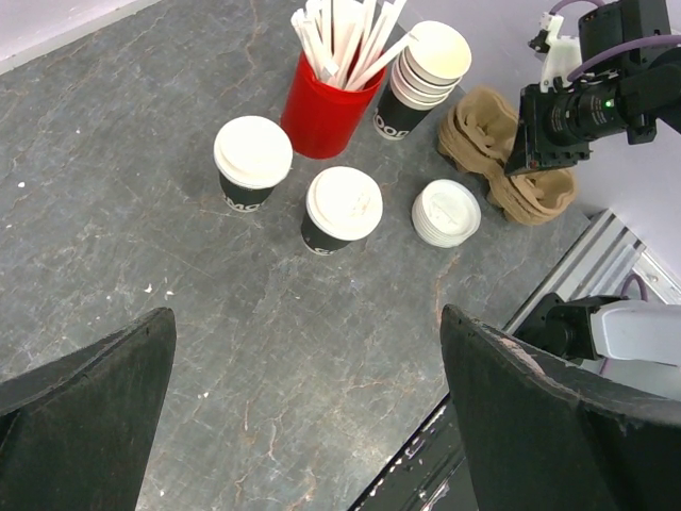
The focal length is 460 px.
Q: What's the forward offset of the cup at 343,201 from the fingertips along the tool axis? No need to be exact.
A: About 300 millimetres, forward only.
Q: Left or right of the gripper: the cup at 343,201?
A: Right, I think.
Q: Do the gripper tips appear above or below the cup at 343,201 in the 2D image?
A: The gripper tips appear below the cup at 343,201 in the 2D image.
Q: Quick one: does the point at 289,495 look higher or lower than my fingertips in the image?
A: The point at 289,495 is lower in the image.
